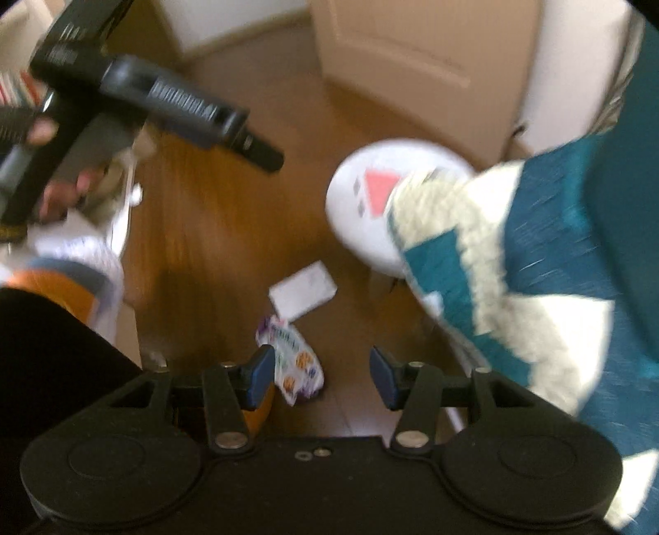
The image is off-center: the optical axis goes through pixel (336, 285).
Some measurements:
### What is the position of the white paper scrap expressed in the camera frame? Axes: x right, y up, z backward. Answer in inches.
(-1.8, -1.0, -24.4)

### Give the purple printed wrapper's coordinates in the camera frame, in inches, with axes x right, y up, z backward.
(-2.5, -5.6, -21.5)

